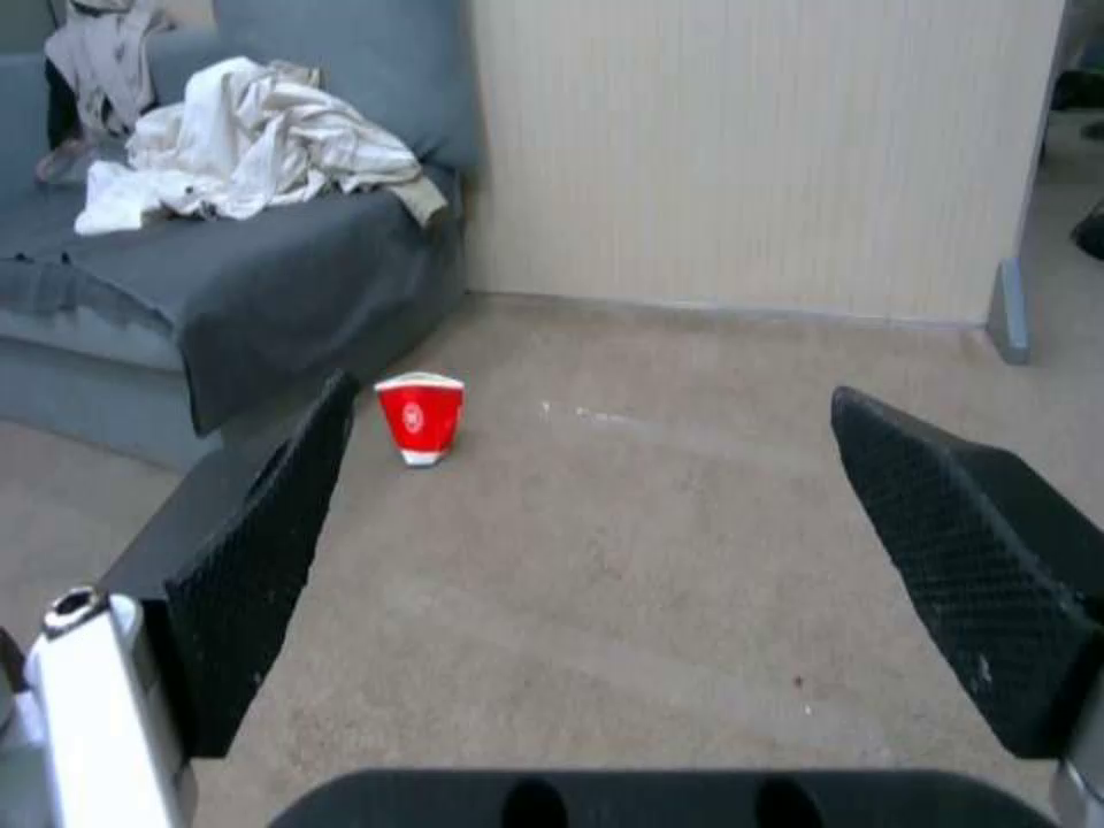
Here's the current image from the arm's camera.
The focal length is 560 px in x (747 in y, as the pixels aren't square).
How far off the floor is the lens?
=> 47.4 cm
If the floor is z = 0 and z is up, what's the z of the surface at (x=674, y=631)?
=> 0.0 cm
